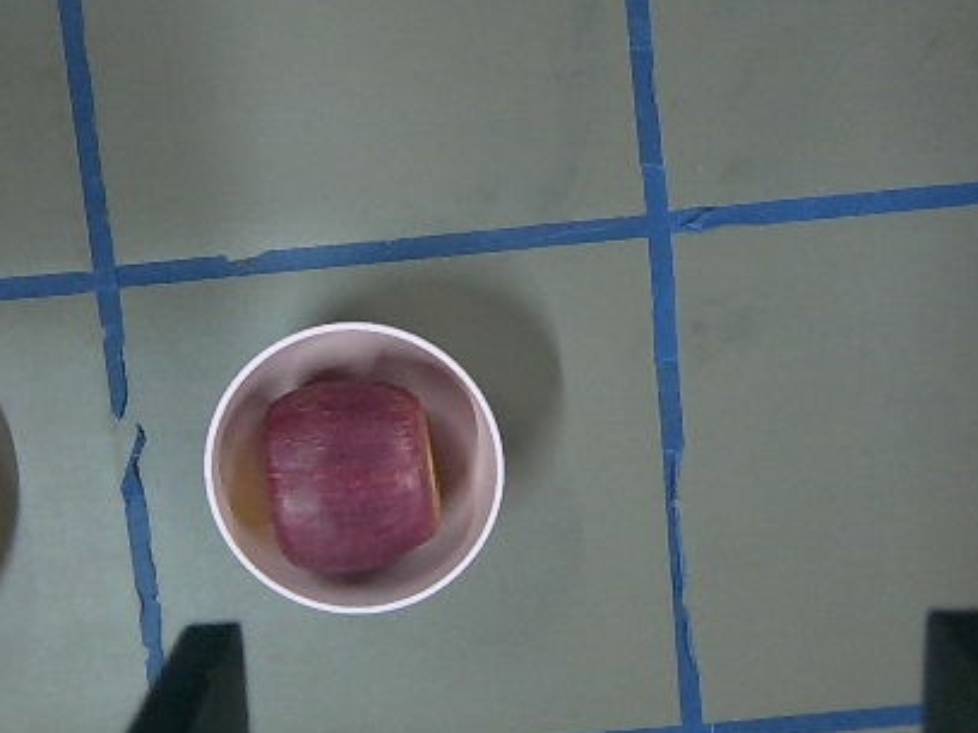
Prompt: Planning a pinch grasp on the bowl seen at x=376, y=352: how wide is it?
[1] 0.184 m
[2] 0.119 m
[3] 0.077 m
Response: 2

Prompt: Estimate how far from the lens the bowl seen at x=376, y=352 is.
[1] 0.250 m
[2] 0.474 m
Response: 2

